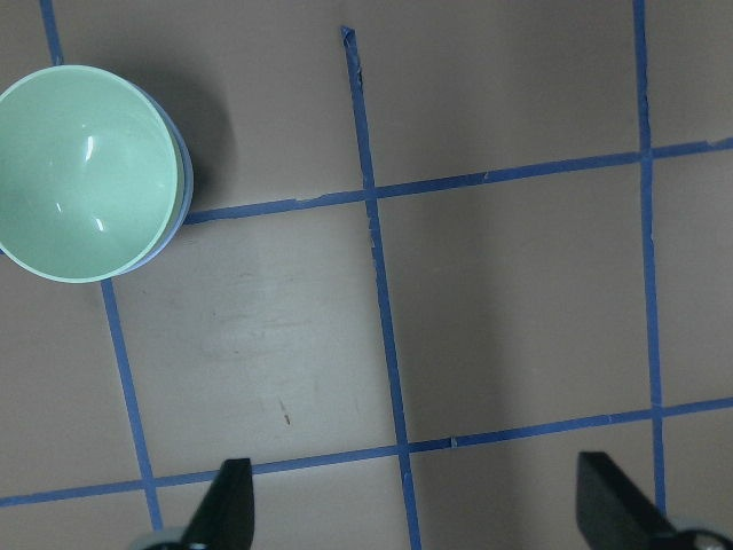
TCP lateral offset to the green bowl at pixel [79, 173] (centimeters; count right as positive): -25
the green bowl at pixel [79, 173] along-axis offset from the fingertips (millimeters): 289
